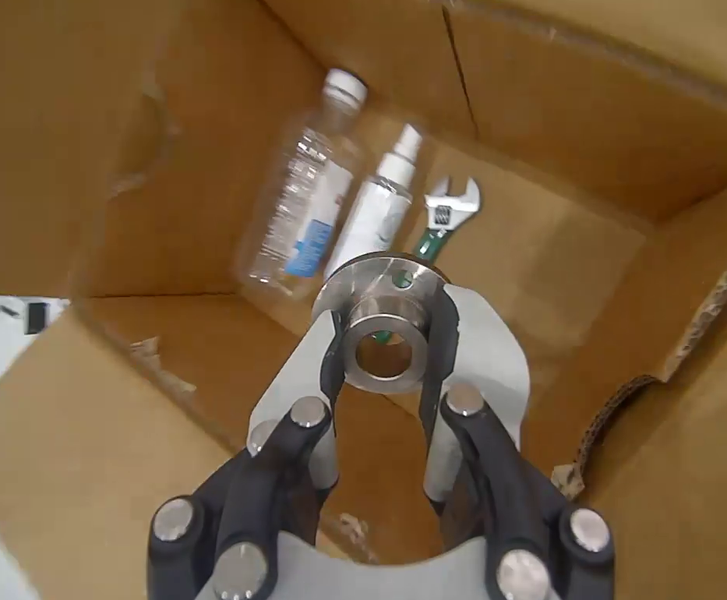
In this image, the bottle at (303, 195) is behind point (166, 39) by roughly 9.0 cm.
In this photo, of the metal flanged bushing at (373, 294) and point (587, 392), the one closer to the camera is the metal flanged bushing at (373, 294).
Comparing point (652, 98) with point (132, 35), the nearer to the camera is point (652, 98).
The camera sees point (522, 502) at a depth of 6.3 cm.
